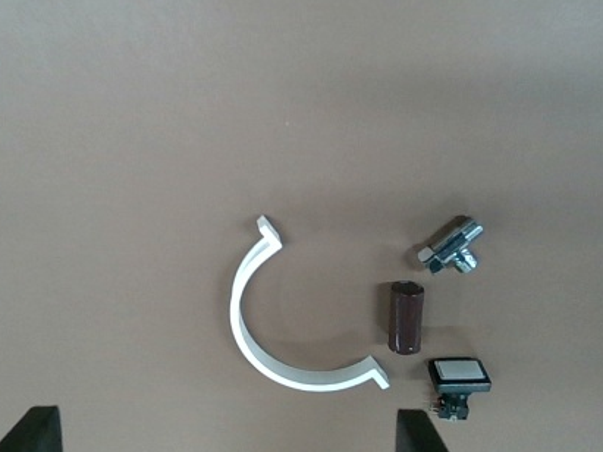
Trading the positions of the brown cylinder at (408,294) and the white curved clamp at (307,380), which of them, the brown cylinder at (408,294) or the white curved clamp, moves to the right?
The white curved clamp.
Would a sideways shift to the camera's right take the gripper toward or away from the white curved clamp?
Toward.
